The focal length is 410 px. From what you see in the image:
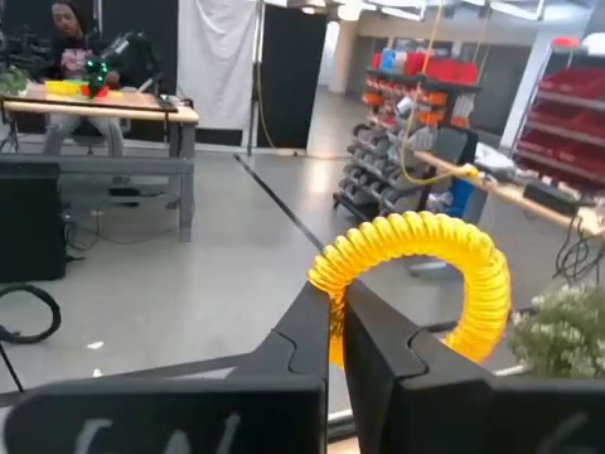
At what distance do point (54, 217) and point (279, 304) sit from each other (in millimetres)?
1216

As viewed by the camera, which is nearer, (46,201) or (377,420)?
(377,420)

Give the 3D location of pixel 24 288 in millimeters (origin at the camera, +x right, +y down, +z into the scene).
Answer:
(-1206, 265, 1740)

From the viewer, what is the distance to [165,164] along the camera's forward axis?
2493 millimetres

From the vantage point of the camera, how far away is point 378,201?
3130 millimetres

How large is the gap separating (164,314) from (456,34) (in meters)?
4.405

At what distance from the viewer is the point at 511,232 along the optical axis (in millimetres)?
3698

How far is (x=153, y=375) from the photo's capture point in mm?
1647

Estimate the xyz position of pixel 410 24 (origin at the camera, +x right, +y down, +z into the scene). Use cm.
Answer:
(114.0, -214.6, 433.5)

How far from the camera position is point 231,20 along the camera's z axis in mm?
3614

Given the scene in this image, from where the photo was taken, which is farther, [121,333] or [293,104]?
[293,104]

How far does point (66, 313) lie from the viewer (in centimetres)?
189.3

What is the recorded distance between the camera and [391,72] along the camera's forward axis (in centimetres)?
290.0

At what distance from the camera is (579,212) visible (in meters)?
1.883

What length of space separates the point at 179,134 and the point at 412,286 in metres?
1.735

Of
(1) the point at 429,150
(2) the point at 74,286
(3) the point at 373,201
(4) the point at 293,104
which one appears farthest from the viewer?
(4) the point at 293,104

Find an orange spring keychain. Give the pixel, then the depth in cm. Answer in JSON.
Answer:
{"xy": [427, 232], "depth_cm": 9.6}

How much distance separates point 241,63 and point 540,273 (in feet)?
10.110
